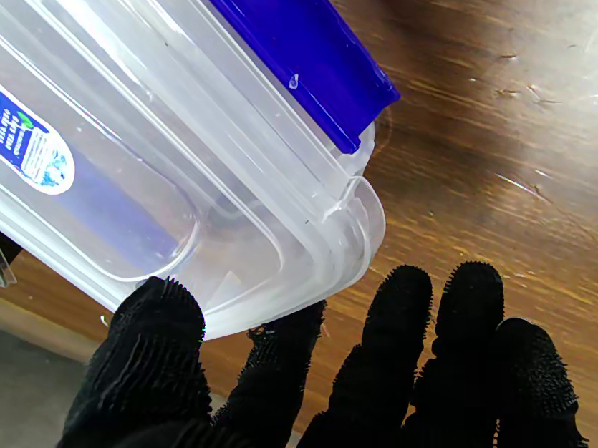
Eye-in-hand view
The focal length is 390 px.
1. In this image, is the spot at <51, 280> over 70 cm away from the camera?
no
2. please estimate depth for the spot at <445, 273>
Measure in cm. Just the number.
18.4
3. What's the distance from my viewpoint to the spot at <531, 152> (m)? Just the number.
0.132
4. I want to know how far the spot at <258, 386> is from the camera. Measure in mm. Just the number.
117
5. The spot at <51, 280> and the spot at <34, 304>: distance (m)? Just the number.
0.105
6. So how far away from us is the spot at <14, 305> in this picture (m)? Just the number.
0.473
